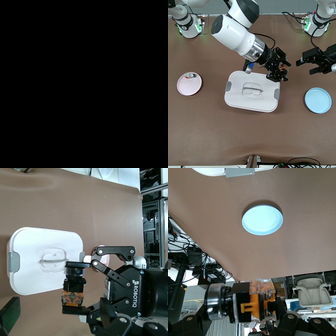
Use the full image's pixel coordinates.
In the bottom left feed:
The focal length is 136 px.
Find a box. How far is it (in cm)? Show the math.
Position in the image: (32, 273)
Edges: (44, 229), (44, 291)
Apparent span = 291 - 229 = 62 px
Actual span ≈ 23.7 cm
Depth = focal length * actual span / apparent span = 136 * 23.7 / 62 = 52.0 cm
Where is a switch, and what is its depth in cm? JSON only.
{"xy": [74, 295], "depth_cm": 23.9}
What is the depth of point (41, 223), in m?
0.664
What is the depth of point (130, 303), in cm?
20.9
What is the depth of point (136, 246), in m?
1.299
